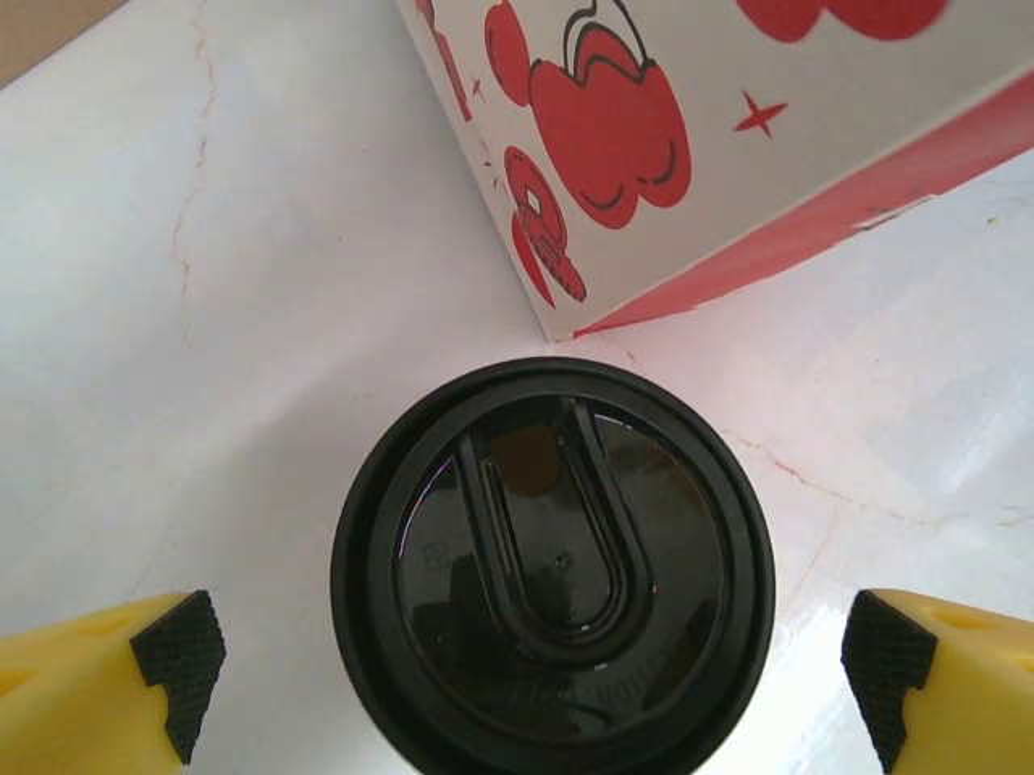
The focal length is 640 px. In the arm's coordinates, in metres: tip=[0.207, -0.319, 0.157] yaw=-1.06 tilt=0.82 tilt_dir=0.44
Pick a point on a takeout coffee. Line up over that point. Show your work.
Takeout coffee: at (553, 565)
Where the gripper would land: (520, 624)
Error right in the picture ≈ 0.006 m
Error up in the picture ≈ 0.010 m
Picture right, in the arm's axes = (cos(yaw), sin(yaw)) = (cos(-1.06), sin(-1.06)) = (0.489, -0.872)
Picture up, in the arm's axes = (-sin(yaw), cos(yaw)) = (0.872, 0.489)
Move = error right × picture right + error up × picture up = 0.006 × (0.489, -0.872) + 0.010 × (0.872, 0.489) = (0.012, 0.000) m
New position = tip + move = (0.207, -0.319) + (0.012, 0.000) = (0.219, -0.319) m
Distance to move = √(0.012² + 0.000²) = 0.012 m
Lined up already (within 0.02 m)? 0.012 < 0.02, so yes
